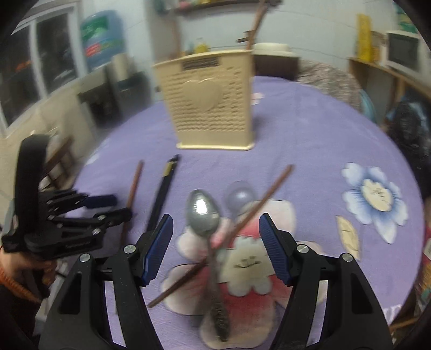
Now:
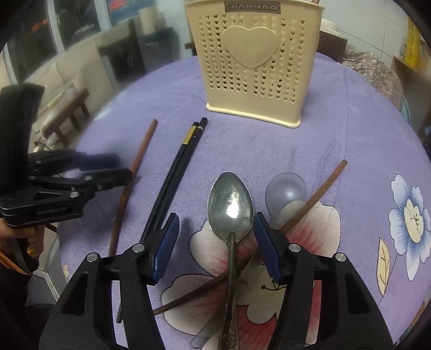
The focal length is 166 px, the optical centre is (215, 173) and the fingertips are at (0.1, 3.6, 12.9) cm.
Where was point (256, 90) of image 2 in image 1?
[212, 126]
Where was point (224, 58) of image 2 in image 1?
[185, 106]
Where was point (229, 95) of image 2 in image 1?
[193, 134]
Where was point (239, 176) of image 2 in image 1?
[207, 192]
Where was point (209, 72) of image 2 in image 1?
[175, 118]
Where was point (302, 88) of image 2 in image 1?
[247, 118]
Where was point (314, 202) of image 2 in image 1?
[266, 200]
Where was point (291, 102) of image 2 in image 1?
[241, 131]
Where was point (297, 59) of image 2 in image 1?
[238, 98]
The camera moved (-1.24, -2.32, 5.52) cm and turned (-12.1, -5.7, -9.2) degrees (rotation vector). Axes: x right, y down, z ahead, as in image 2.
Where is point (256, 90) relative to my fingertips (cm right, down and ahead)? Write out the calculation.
Same point in image 1: (212, 126)
Lens distortion: too large to triangulate
Depth: about 16.9 cm
Right of the camera: about 4.7 cm
Down from the camera: about -9.6 cm
From the fingertips = (right, down, depth) - fingertips = (4.7, -9.6, 16.9) - (0.1, 3.6, 12.9) = (4.6, -13.2, 4.0) cm
Would the fingertips close on that exact spot? no
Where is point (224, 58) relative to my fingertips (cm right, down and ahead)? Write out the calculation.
Same point in image 1: (185, 106)
Lens distortion: too large to triangulate
Depth: about 14.9 cm
Right of the camera: about 1.0 cm
Down from the camera: about -12.6 cm
From the fingertips = (right, down, depth) - fingertips = (1.0, -12.6, 14.9) - (0.1, 3.6, 12.9) = (0.9, -16.2, 2.0) cm
Would the fingertips close on that exact spot? no
